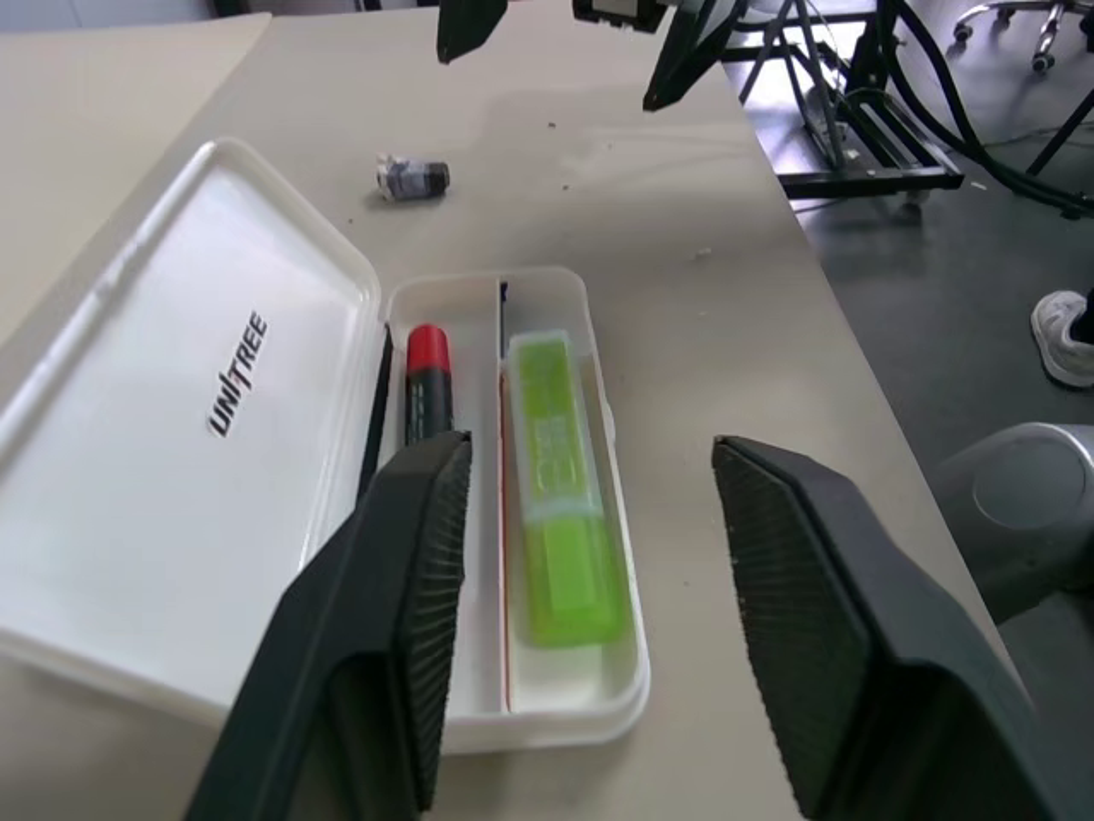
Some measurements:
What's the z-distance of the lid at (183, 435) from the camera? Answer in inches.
About 7in.
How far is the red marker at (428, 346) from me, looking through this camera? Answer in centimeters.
Somewhere near 26cm.
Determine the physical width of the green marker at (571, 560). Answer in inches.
Maybe 1in.
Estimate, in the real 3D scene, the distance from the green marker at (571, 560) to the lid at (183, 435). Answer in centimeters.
Around 11cm, point to point.
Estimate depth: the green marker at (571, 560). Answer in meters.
Somewhere near 0.19m.
